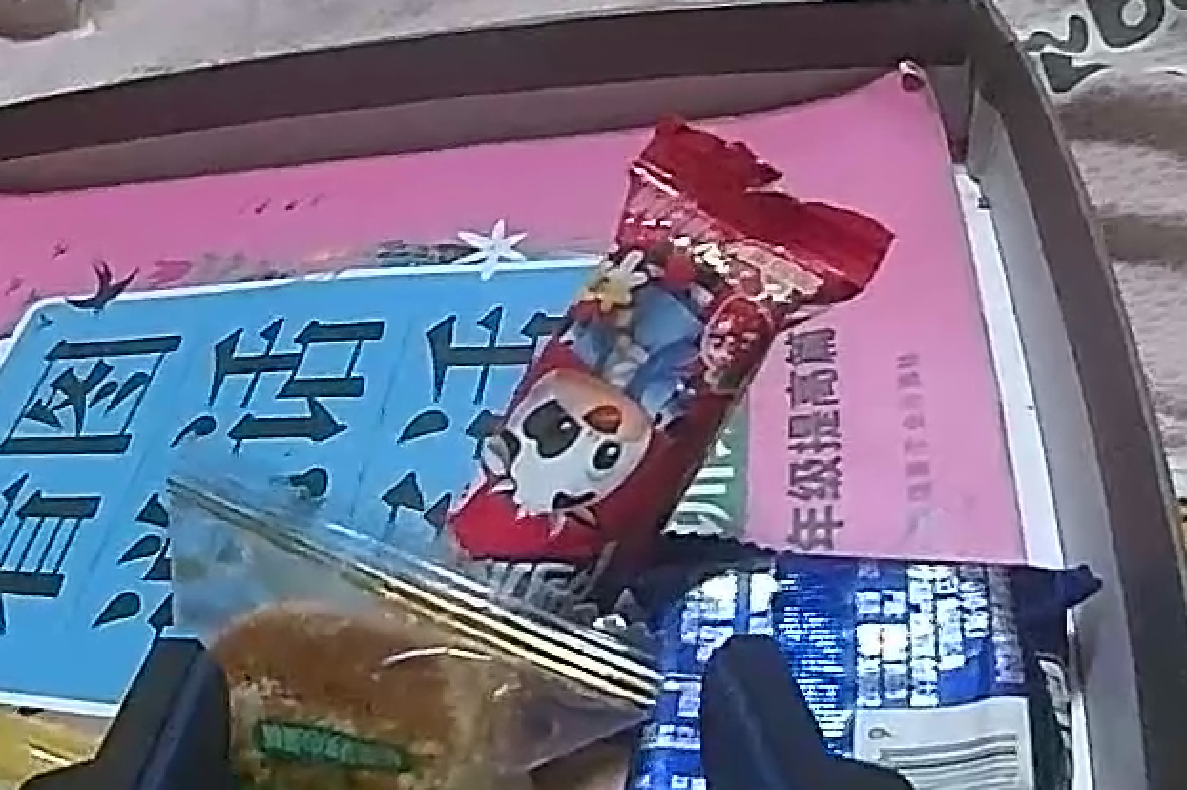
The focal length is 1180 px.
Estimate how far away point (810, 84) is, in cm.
26.5
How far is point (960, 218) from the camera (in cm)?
22.2
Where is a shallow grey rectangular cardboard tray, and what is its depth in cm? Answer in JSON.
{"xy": [565, 73], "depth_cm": 27.9}
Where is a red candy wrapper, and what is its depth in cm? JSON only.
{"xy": [714, 262], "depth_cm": 15.3}
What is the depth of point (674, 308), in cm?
15.3
